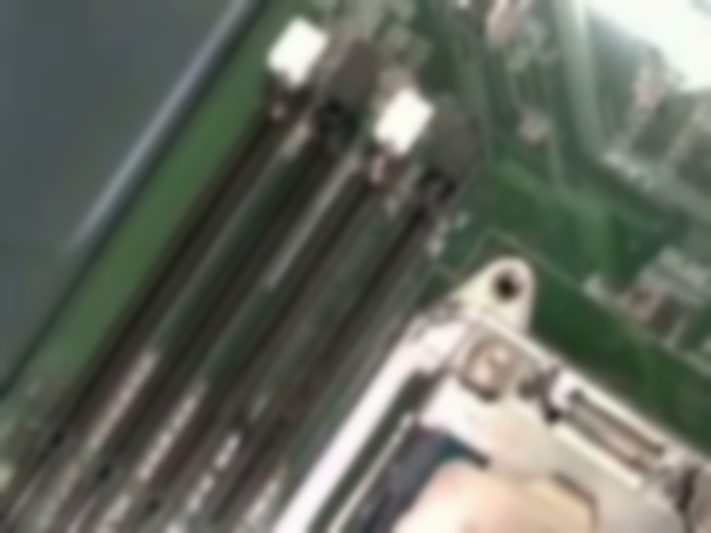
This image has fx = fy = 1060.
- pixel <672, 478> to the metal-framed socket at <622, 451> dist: 0.010 m
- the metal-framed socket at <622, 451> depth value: 0.177 m
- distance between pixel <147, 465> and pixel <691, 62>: 0.119 m
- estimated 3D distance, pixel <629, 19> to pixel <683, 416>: 0.070 m
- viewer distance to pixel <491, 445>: 0.177 m
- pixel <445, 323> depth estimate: 0.183 m
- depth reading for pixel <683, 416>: 0.182 m
